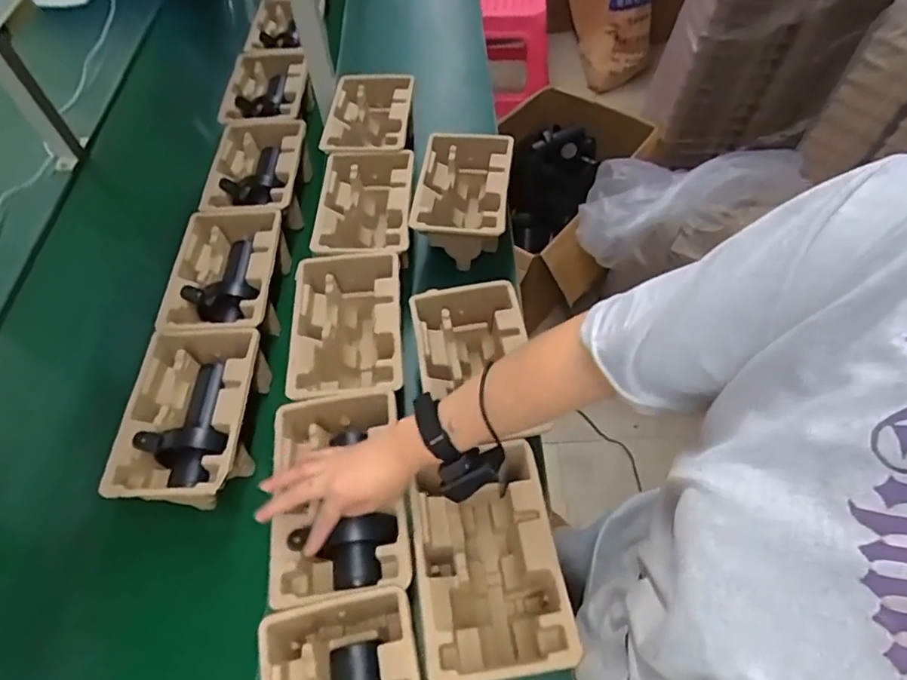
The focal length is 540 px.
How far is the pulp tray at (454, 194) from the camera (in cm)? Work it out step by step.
Edges: (460, 134), (461, 271)
True span ≈ 23.5 cm
Apparent span = sqrt((461 - 460)^2 + (271 - 134)^2) = 137 px
Distance from the camera = focal length * true span / apparent span = 540 * 23.5 / 137 = 92.6 cm
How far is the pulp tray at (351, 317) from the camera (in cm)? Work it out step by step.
Edges: (343, 254), (343, 393)
True span ≈ 20.0 cm
Apparent span = 393 - 254 = 139 px
Distance from the camera = focal length * true span / apparent span = 540 * 20.0 / 139 = 77.7 cm
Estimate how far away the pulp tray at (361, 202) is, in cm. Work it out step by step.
Edges: (362, 151), (361, 251)
True span ≈ 16.7 cm
Apparent span = sqrt((362 - 361)^2 + (251 - 151)^2) = 100 px
Distance from the camera = focal length * true span / apparent span = 540 * 16.7 / 100 = 90.2 cm
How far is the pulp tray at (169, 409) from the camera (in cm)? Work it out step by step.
Edges: (197, 329), (163, 501)
True span ≈ 23.0 cm
Apparent span = sqrt((197 - 163)^2 + (501 - 329)^2) = 175 px
Distance from the camera = focal length * true span / apparent span = 540 * 23.0 / 175 = 71.0 cm
